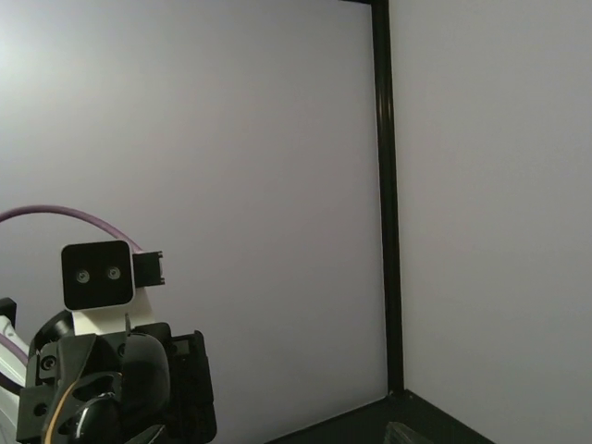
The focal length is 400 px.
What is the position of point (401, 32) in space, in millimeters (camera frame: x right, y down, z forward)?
(231, -416, 895)

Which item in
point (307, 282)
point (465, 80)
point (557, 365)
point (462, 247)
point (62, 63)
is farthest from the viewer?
point (307, 282)

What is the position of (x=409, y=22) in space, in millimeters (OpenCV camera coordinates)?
(241, -427, 874)

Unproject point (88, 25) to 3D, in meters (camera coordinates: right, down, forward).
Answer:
(-0.353, -0.334, 0.652)

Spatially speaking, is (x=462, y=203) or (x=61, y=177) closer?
(x=61, y=177)

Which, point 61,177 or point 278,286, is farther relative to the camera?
point 278,286

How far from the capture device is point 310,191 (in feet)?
2.920

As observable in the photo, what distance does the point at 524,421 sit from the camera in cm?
74.5

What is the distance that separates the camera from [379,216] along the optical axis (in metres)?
0.991

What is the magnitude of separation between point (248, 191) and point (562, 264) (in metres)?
0.557

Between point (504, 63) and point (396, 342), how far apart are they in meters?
0.660

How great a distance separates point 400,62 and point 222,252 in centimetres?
57.6

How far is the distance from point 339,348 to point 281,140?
0.506 metres

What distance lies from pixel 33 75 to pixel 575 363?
985 millimetres

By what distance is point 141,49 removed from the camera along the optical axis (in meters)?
0.695

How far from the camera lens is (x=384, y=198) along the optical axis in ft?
3.206

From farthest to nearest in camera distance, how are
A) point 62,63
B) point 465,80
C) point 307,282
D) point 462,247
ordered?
point 307,282, point 462,247, point 465,80, point 62,63

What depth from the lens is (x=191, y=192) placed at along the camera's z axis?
0.762m

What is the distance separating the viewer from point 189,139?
0.750 meters

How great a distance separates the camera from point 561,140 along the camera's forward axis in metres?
0.637

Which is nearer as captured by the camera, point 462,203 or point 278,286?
point 462,203

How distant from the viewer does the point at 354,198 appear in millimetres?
950

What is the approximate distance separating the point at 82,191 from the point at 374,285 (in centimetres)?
68.4
